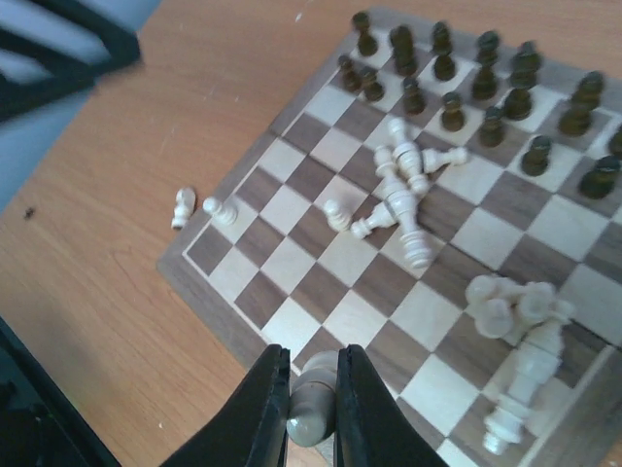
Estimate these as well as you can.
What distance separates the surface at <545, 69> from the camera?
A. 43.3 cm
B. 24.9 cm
B
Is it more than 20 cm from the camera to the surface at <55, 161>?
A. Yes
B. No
A
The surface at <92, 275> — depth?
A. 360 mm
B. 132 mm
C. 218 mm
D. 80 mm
A
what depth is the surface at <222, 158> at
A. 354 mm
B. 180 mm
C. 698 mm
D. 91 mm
A
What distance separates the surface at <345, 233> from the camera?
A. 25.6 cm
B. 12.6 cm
A
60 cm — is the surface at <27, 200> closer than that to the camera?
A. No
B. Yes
B
